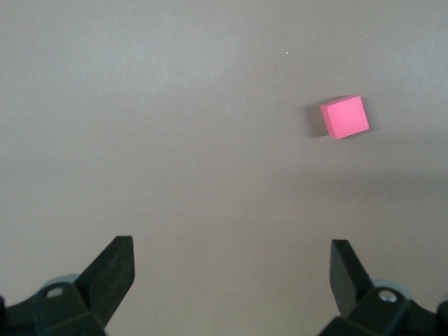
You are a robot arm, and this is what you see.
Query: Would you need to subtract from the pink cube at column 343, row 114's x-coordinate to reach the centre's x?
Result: yes
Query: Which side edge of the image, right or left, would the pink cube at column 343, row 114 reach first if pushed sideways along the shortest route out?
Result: right
